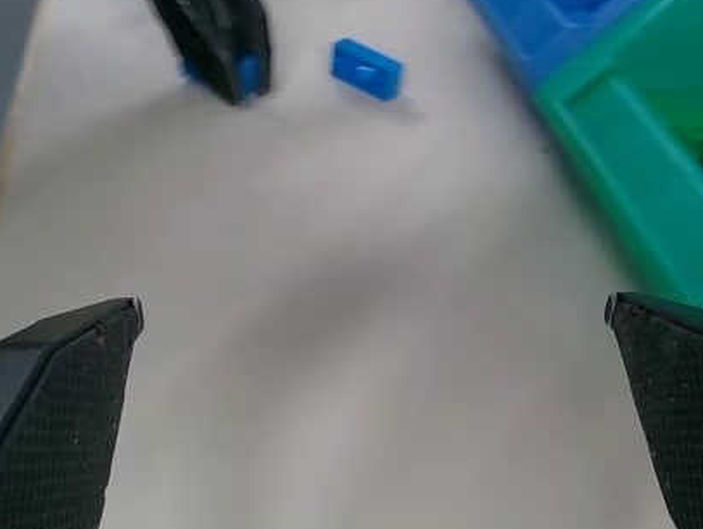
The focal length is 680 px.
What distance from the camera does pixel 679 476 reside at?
0.276 feet

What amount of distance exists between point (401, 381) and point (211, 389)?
5.1 centimetres

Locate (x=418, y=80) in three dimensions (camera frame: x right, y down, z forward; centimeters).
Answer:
(2.9, -8.1, 29.9)

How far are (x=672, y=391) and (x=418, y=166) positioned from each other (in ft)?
0.58

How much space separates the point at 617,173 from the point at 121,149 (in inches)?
6.57

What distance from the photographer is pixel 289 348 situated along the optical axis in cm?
19.1

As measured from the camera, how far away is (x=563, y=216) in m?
0.24

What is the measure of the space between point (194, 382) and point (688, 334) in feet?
0.42

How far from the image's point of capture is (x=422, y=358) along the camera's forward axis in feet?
0.63

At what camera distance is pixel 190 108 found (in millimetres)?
262

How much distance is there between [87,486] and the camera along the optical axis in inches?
3.15

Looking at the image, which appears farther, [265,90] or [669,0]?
[265,90]

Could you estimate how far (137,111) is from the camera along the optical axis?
25.6cm

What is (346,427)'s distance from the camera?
17.5 cm

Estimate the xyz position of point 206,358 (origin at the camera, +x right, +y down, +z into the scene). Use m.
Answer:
(-0.039, 0.025, 0.185)

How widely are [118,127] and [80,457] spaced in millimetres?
193

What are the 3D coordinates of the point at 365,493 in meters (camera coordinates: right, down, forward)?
(0.003, 0.055, 0.163)

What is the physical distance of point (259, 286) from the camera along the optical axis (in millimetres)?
206

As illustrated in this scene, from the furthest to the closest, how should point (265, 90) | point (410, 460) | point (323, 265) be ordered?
point (265, 90)
point (323, 265)
point (410, 460)

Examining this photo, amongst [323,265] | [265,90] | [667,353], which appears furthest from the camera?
[265,90]

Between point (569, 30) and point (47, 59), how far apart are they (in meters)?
0.20

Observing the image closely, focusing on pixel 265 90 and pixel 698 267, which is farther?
pixel 265 90

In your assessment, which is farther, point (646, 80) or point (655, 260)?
point (646, 80)
